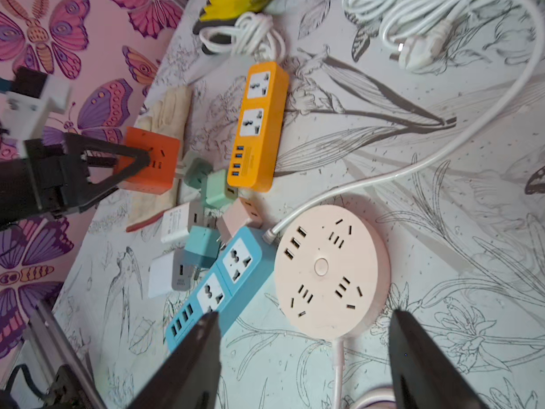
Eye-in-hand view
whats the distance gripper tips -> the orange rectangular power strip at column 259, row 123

That's about 12 in.

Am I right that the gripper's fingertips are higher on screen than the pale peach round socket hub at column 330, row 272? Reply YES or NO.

NO.

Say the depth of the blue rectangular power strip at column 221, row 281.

About 13 in.

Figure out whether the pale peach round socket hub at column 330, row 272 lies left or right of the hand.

Looks like right.

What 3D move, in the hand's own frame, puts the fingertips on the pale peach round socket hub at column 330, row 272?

The gripper should go 1 in right, 5 in down and 5 in forward.

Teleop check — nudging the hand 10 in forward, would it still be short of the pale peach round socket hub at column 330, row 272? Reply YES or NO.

NO

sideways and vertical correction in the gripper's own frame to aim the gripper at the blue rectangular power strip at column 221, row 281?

You'd move 4 in left and 7 in down.

